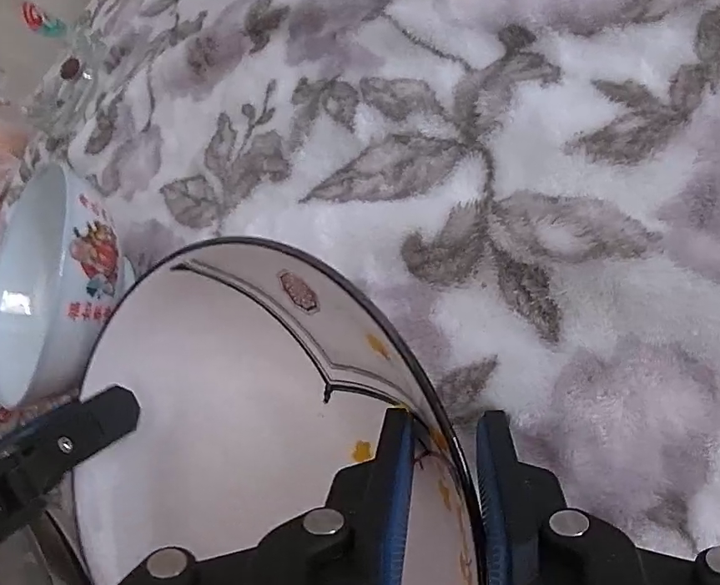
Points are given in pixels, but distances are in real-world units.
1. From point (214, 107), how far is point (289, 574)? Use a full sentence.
As the crow flies, point (214, 107) to point (289, 574) is 208 mm.
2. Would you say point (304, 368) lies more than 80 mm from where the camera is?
Yep.
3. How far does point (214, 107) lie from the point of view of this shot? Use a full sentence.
By my estimate, point (214, 107) is 223 mm from the camera.
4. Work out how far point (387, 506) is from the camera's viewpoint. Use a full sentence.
The estimated depth of point (387, 506) from the camera is 88 mm.
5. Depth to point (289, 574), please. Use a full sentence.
By my estimate, point (289, 574) is 70 mm from the camera.
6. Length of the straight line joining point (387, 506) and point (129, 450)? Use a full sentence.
Taking depth into account, point (387, 506) and point (129, 450) are 145 mm apart.
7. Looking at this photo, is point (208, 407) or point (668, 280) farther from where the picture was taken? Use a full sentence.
Between point (208, 407) and point (668, 280), the one lying at greater depth is point (208, 407).
